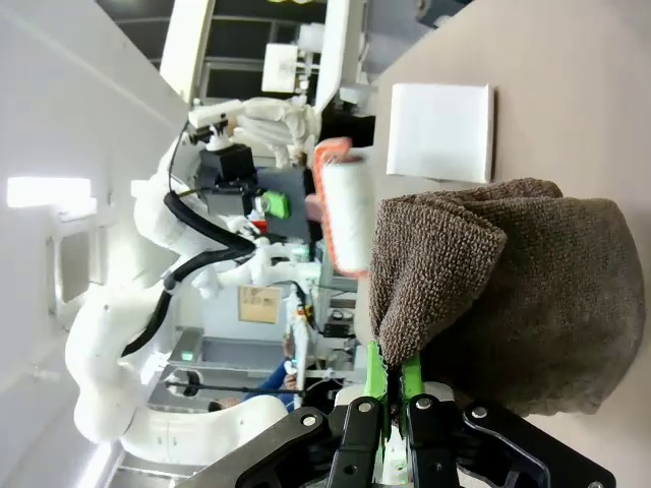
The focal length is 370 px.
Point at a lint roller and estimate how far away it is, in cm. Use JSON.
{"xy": [342, 175], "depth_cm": 28.7}
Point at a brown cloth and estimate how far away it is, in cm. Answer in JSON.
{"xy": [510, 280], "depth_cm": 11.9}
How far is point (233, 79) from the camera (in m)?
5.100
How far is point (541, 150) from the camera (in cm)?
27.2
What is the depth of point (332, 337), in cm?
217.3
